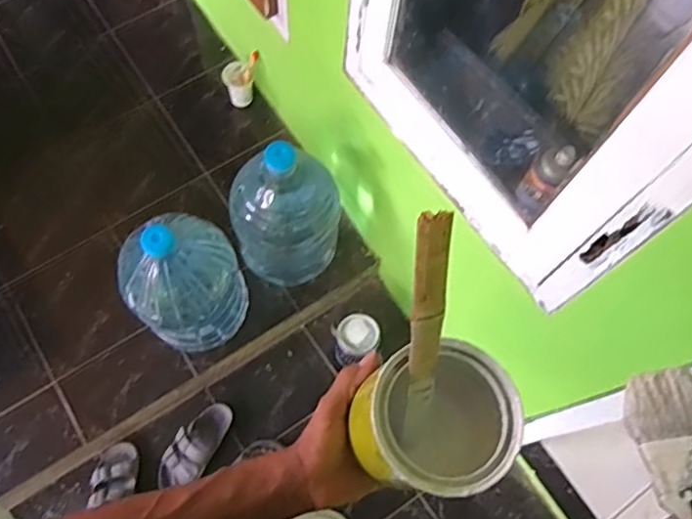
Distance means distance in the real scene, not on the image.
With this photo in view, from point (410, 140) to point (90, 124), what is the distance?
1105 millimetres

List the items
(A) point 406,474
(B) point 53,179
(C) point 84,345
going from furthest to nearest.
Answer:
(B) point 53,179, (C) point 84,345, (A) point 406,474

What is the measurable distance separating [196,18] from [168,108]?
336mm

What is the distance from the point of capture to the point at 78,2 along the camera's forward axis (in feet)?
5.82

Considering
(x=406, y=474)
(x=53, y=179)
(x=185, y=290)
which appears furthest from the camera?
(x=53, y=179)

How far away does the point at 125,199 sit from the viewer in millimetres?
1571

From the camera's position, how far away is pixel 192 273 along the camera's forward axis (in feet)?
3.67

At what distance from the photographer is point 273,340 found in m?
1.51

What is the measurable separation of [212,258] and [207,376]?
42.7cm

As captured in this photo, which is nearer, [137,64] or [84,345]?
[84,345]

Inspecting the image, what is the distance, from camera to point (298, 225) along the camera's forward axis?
123.6 centimetres

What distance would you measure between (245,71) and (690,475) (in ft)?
4.92

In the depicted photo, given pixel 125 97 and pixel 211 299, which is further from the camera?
pixel 125 97

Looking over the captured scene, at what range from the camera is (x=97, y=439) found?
1.35 meters

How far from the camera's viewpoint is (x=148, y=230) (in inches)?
41.04

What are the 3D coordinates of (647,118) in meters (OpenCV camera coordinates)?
(0.301, -0.141, 0.617)

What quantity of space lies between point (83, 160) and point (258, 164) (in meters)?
0.78

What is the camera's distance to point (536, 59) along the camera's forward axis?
3.032 ft

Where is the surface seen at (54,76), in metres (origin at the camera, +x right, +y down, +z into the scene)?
(-0.895, -0.560, 1.731)

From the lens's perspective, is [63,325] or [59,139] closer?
[63,325]

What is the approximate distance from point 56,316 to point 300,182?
763mm

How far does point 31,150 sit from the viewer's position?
5.483 ft

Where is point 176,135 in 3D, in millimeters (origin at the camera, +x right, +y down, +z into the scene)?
(-497, -362, 1676)
